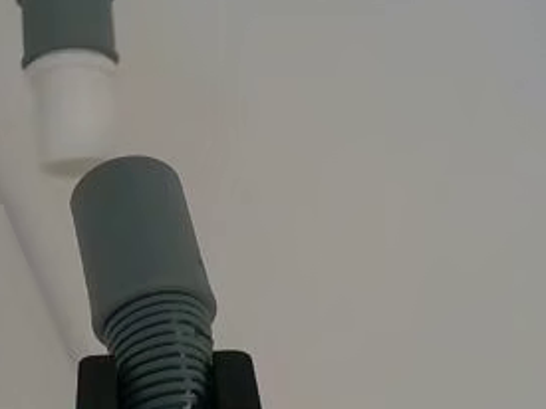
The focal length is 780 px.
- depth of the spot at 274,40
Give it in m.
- 0.474 m
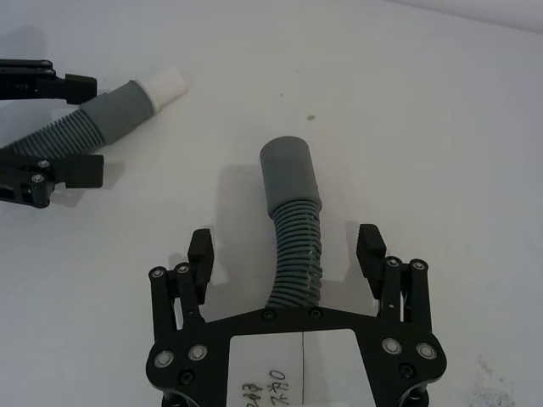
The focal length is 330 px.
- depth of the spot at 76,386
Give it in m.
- 0.141 m
